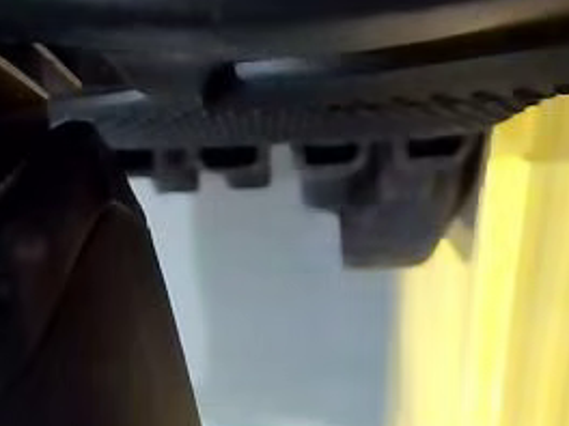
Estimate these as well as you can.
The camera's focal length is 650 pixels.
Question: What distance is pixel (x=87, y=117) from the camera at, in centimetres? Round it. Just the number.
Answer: 9

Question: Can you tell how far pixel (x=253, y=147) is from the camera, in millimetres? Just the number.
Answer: 105

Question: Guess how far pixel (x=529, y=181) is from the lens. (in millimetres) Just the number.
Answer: 140

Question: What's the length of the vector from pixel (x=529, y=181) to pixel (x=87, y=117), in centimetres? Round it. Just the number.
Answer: 9

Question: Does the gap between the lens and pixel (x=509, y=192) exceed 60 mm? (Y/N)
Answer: Y

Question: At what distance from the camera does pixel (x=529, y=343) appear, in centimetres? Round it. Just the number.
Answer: 16

